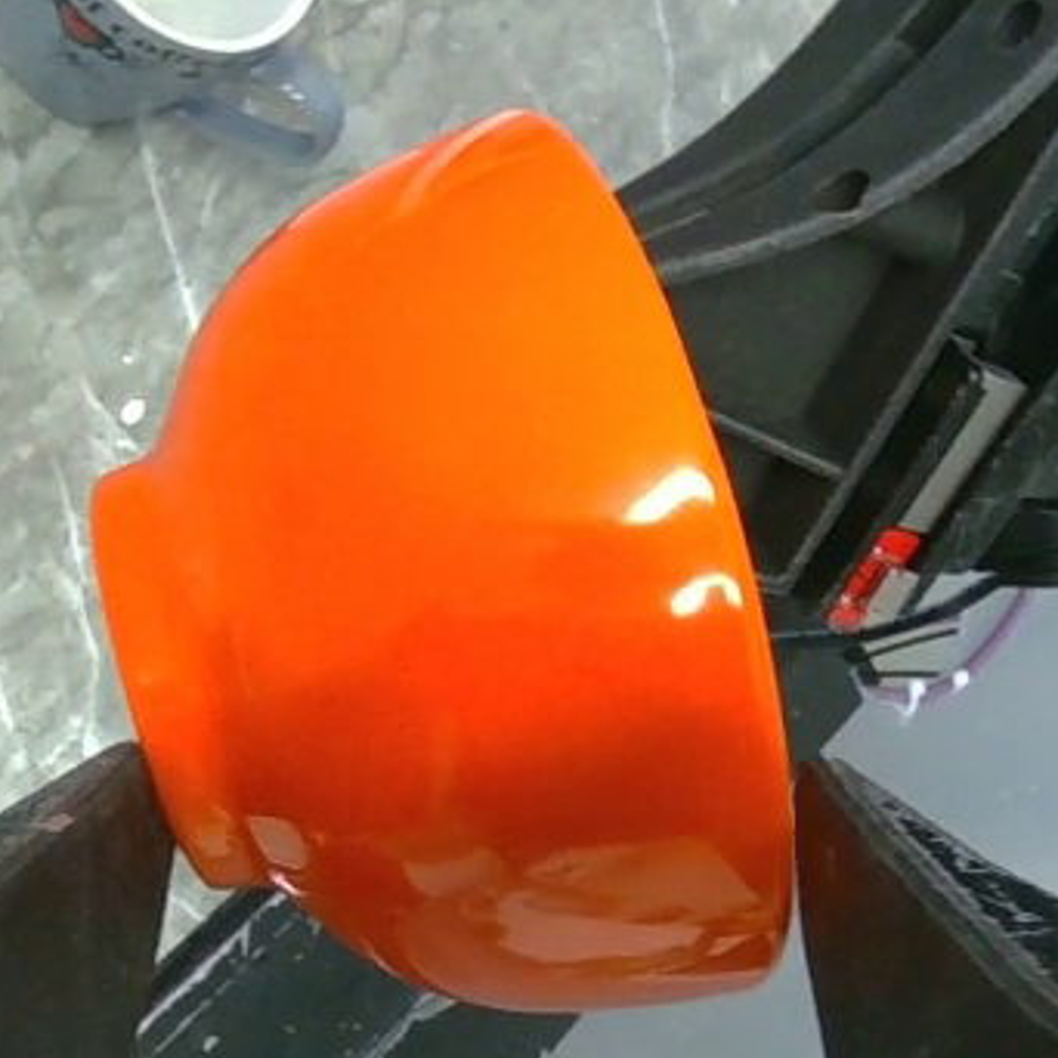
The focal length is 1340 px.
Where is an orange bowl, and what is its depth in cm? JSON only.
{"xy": [434, 610], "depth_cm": 11.8}
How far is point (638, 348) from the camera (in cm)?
11.8
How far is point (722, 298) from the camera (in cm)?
20.1
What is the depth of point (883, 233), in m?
0.20
